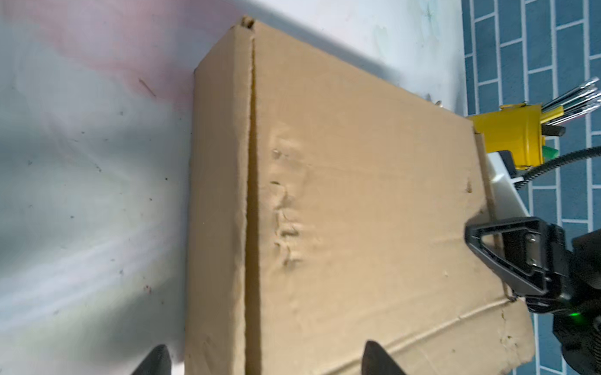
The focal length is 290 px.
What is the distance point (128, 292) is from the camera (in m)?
0.134

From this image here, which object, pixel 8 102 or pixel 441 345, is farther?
pixel 441 345

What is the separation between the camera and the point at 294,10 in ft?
0.772

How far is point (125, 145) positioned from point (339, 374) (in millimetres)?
152

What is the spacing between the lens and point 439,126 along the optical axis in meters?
0.279

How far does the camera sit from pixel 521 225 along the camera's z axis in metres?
0.302

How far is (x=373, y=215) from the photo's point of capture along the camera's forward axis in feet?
0.627

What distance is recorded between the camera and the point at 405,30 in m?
0.412

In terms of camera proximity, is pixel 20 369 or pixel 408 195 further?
pixel 408 195

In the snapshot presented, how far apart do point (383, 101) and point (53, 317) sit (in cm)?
22.4

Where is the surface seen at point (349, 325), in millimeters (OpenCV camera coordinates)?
(25, 70, 162)

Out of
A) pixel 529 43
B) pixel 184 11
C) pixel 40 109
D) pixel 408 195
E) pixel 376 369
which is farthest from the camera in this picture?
pixel 529 43

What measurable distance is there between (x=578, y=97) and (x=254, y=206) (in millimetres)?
596

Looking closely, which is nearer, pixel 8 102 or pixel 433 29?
pixel 8 102

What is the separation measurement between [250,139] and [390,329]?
140 millimetres

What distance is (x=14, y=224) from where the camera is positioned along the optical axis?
0.331 feet

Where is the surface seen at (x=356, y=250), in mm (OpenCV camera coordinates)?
(31, 35, 176)

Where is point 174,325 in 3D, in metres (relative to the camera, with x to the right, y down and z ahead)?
(-0.069, 0.070, 0.151)

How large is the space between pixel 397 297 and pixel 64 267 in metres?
0.188

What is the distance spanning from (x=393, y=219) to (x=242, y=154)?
12.4 cm

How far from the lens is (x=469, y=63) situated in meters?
0.715

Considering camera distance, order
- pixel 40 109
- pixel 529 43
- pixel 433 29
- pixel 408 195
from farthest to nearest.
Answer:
pixel 529 43, pixel 433 29, pixel 408 195, pixel 40 109

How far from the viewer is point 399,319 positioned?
19.6cm
